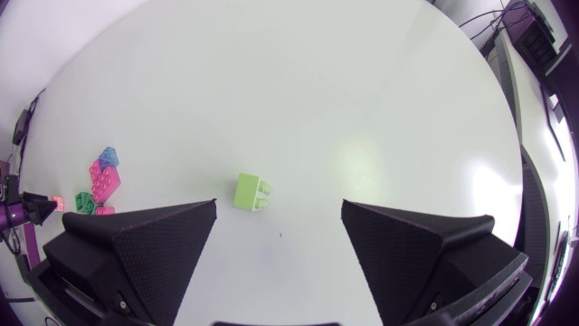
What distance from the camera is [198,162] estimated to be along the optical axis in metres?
0.25

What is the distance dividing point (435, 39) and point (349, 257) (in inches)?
16.94

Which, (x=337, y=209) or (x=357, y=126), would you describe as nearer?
(x=337, y=209)

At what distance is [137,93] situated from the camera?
28.8 cm

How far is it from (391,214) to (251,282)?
205 millimetres

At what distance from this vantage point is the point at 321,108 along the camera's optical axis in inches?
10.12

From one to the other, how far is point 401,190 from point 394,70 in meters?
0.18

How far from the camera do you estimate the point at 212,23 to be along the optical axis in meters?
0.32

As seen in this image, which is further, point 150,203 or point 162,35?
point 162,35

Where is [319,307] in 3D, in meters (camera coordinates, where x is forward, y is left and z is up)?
(0.196, -0.046, -0.189)

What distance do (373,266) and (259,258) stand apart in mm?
169

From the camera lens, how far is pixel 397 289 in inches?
2.29

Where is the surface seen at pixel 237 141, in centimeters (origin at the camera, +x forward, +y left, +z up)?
(25.3, 5.5, 1.3)

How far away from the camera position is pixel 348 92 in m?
0.26

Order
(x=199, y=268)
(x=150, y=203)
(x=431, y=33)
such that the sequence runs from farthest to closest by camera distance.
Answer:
(x=431, y=33), (x=150, y=203), (x=199, y=268)

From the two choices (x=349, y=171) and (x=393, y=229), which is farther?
(x=349, y=171)

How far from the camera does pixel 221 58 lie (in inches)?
11.36

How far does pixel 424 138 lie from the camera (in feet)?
0.78

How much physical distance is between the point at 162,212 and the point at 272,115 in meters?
0.20

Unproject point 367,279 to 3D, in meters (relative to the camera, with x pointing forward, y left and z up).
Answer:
(0.083, -0.043, -0.064)

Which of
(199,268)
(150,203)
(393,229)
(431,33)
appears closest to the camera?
(393,229)

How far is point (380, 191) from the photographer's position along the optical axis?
22.7 centimetres

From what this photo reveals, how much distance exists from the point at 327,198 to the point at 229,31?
308 mm
